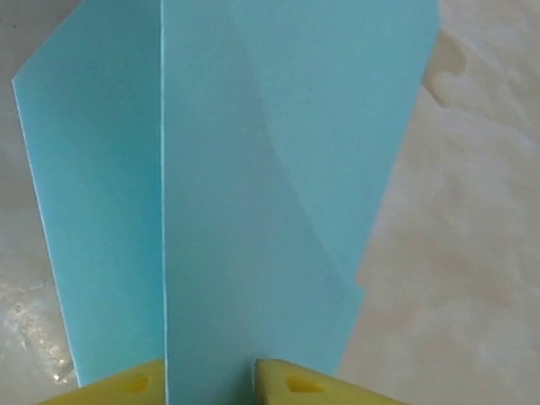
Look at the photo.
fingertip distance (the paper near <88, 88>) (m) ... 0.080
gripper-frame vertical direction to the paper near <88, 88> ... up
